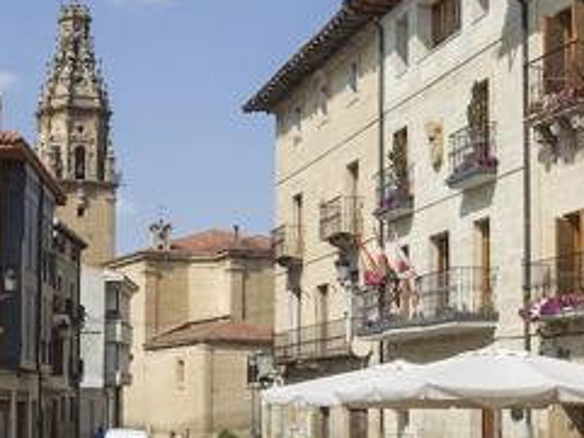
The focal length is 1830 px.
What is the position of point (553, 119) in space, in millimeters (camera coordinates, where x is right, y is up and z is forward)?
(4352, 1664, 30845)

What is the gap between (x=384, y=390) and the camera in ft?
84.6

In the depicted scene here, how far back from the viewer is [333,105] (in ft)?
158

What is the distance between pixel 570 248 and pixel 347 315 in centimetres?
1527

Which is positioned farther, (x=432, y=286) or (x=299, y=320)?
(x=299, y=320)

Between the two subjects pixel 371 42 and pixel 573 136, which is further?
pixel 371 42

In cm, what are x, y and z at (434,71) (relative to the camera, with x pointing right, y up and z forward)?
(300, 311, 3861)

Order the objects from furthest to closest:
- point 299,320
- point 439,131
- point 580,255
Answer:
1. point 299,320
2. point 439,131
3. point 580,255

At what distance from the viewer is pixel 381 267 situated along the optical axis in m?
39.7

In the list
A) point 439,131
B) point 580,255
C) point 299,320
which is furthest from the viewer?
point 299,320

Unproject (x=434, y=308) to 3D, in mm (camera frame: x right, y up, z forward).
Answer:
(2888, -1811, 37551)

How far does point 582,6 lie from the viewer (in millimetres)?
30665

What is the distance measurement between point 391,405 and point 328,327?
21.4m

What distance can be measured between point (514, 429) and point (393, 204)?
8.84 m

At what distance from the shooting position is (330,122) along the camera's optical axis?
48.3 meters

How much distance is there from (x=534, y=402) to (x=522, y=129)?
10067 mm

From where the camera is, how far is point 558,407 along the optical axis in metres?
31.5

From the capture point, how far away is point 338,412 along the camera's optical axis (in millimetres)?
47770

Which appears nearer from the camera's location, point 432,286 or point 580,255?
point 580,255

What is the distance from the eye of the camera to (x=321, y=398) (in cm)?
2880

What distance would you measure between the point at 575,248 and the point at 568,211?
2.34ft

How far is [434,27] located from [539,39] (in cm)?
722

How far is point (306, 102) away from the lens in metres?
51.7
